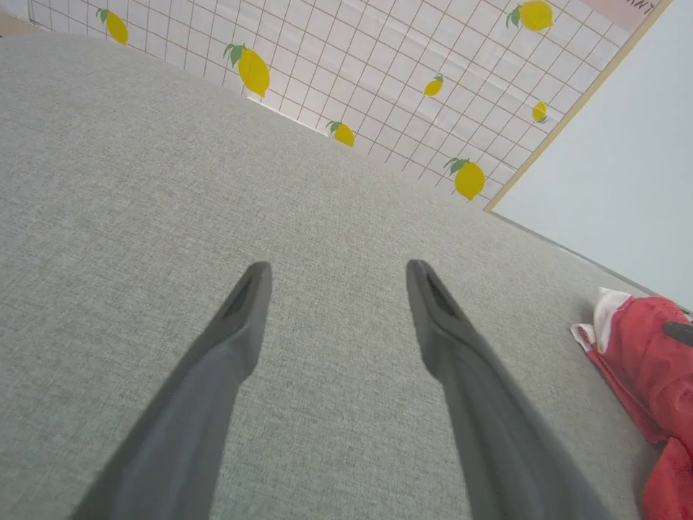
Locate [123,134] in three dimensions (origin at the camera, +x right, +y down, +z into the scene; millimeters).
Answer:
(-158, -89, 235)

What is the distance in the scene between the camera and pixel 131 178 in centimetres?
21.0

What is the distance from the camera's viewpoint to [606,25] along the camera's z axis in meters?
0.677

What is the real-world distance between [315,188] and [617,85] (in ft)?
3.290

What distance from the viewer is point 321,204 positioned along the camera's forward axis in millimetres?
273

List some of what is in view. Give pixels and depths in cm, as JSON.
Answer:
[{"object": "garment", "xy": [680, 390], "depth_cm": 24.2}]

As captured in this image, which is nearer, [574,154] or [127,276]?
[127,276]

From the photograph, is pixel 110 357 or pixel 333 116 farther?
pixel 333 116

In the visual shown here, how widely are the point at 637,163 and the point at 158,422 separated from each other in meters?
1.317

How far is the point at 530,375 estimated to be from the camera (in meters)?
0.241

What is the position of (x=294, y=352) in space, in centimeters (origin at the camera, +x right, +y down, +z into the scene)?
(-2.7, 4.6, 17.7)

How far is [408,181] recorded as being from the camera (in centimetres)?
38.6

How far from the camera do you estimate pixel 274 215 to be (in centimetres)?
24.0

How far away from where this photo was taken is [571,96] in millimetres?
766

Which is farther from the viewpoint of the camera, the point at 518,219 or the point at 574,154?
the point at 518,219

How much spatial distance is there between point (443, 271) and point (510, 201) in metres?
0.985

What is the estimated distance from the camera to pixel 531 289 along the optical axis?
1.054 feet

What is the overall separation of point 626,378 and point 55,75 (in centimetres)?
50.4
